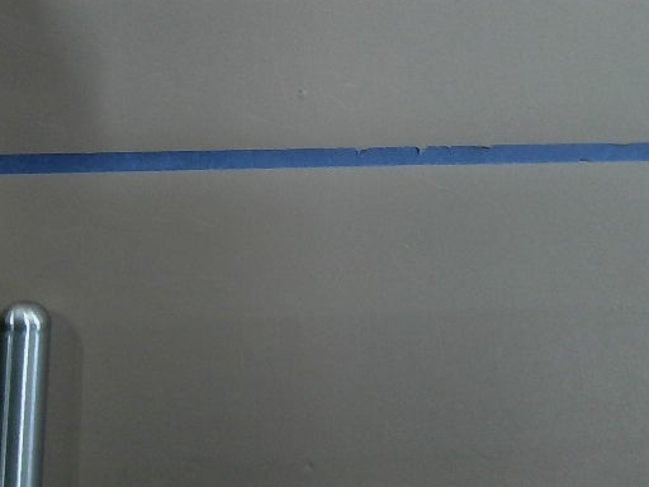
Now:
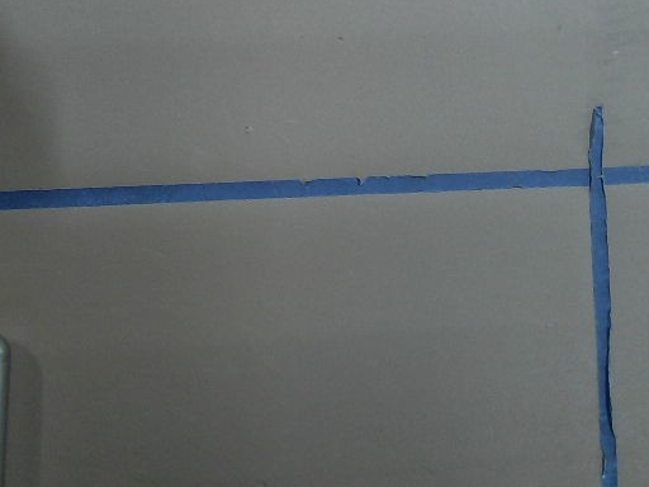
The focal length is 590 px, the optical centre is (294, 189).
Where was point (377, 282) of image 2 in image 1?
[434, 257]
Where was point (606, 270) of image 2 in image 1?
out of view
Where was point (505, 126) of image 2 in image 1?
[574, 95]
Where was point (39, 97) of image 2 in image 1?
[83, 54]
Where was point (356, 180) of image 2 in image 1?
[416, 150]
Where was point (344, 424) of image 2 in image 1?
[396, 405]
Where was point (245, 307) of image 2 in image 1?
[295, 281]
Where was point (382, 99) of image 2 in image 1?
[444, 63]
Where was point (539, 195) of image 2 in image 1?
[608, 170]
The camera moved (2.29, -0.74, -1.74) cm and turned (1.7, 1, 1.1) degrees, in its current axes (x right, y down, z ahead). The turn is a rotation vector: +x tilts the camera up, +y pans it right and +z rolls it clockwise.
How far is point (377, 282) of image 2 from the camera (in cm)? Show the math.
In image 1: (434, 257)
Lens distortion: small
With the camera's turn undone = (434, 257) rotated by (-1.7, -1, -1.1) degrees = (425, 272)
Disparity in x = 425 - 377 = 48 px
Pixels from centre = 425 - 294 = 131 px
Depth = (focal length * move right - pixels from centre * move ahead) / disparity = (590 * 2.29 - 131 * (-1.74)) / 48 = (1351.1 - (-227.94)) / 48 = 1579.04 / 48 = 32.9 cm
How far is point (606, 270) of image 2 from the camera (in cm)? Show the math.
In image 1: out of view, so can't triangulate
Estimated depth ~ 33.3 cm
